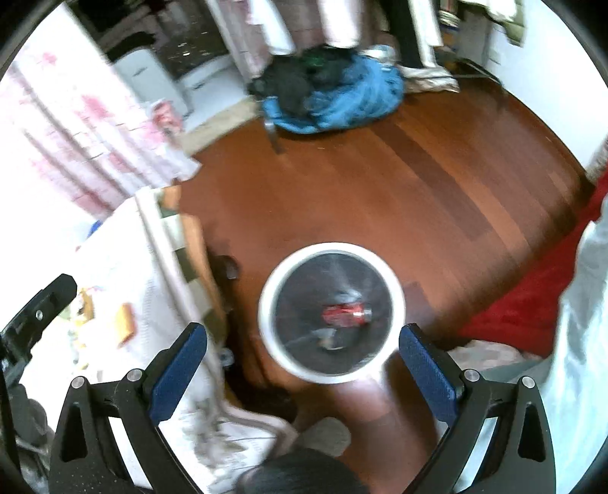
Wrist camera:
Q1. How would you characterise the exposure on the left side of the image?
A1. The left side is very bright and overexposed, with detail washed out in the white areas.

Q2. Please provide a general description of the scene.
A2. The photograph looks down into a domestic room with a reddish-brown wooden floor, where a white-rimmed bin containing a red item stands between two gripper fingers with blue pads. Hanging garments and a blue bundle are visible at the top, a patterned curtain and a pale cloth-covered surface are on the left, and red and pale fabrics are on the right.

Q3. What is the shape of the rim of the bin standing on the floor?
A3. Circular

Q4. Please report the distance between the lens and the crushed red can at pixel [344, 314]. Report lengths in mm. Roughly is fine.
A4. 534 mm

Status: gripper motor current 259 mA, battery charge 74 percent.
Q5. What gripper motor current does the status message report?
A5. The reported gripper motor current is 259 mA.

